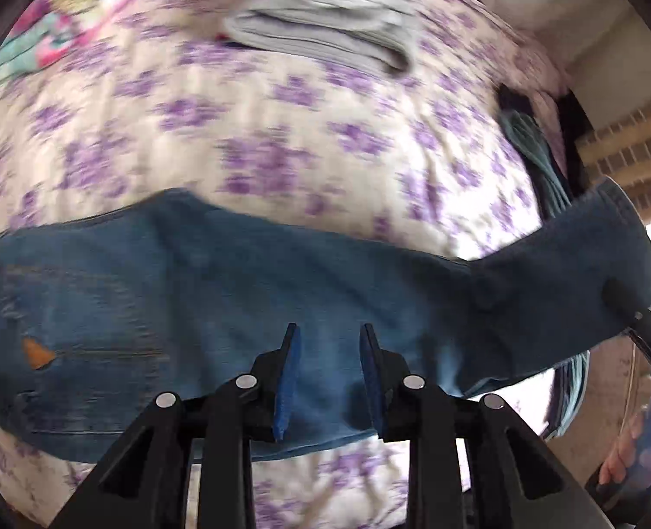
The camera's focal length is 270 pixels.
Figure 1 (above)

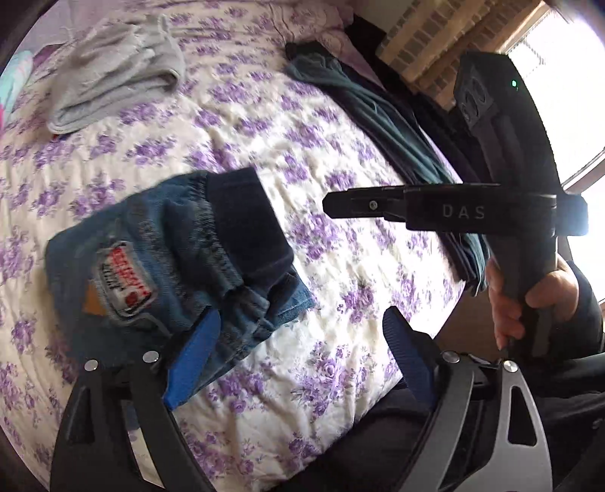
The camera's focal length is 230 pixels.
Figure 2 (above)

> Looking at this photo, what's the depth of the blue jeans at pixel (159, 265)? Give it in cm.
approximately 16.7 centimeters
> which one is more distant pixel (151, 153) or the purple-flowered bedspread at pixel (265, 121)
the purple-flowered bedspread at pixel (265, 121)
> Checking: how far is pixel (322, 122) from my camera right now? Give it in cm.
approximately 36.8 centimeters
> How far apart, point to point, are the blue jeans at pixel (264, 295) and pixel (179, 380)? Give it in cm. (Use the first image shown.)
approximately 7.9 centimeters
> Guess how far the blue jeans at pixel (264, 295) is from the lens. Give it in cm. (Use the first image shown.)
approximately 16.5 centimeters
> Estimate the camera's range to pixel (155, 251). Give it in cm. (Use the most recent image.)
approximately 16.9 centimeters
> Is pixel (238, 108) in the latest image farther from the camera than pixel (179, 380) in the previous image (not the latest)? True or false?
true
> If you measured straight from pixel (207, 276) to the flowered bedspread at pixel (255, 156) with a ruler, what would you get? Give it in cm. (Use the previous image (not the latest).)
approximately 10.1 centimeters
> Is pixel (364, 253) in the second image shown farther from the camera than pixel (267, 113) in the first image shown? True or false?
true
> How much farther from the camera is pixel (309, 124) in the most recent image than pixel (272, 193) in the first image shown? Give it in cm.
16.0 centimeters
